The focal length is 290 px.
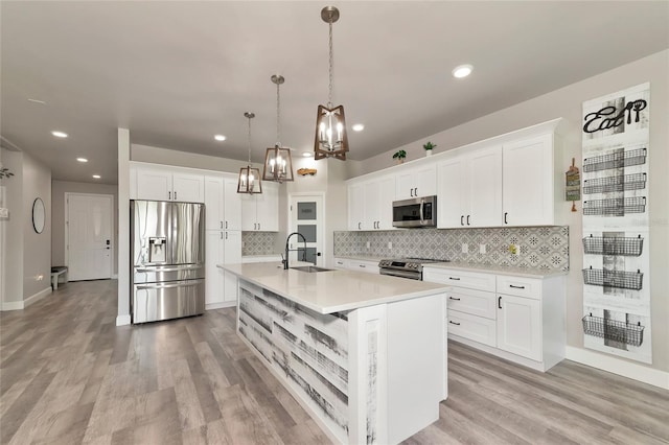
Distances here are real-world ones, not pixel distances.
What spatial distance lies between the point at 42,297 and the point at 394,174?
717 centimetres

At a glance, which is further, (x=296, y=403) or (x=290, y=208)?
(x=290, y=208)

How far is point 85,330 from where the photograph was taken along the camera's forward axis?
3842 millimetres

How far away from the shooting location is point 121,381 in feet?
8.20

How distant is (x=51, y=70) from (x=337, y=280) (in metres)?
3.11

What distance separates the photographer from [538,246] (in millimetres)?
3160

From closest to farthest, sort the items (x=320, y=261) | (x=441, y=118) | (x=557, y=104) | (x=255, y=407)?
(x=255, y=407) → (x=557, y=104) → (x=441, y=118) → (x=320, y=261)

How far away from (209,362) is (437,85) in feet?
11.6

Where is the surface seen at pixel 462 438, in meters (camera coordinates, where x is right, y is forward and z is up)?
(0.79, 1.80, -1.33)

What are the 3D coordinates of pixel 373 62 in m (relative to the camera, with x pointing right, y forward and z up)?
(0.33, 2.49, 1.36)

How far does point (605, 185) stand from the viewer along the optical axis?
106 inches

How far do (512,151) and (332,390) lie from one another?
2.90 meters

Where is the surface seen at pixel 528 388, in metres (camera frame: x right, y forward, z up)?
(1.58, 2.38, -1.35)

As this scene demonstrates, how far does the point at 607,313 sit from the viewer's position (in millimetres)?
2662

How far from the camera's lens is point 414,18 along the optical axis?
1979 mm

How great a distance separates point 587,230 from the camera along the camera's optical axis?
2779 millimetres

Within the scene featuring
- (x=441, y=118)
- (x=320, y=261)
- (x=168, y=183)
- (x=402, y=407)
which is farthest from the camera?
(x=320, y=261)

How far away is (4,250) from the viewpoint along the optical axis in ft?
15.9

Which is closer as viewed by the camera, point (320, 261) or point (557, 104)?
point (557, 104)

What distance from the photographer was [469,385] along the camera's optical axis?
241cm

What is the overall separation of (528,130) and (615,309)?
1.82 m

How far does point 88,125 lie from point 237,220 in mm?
2413

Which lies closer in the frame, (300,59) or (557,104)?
(300,59)
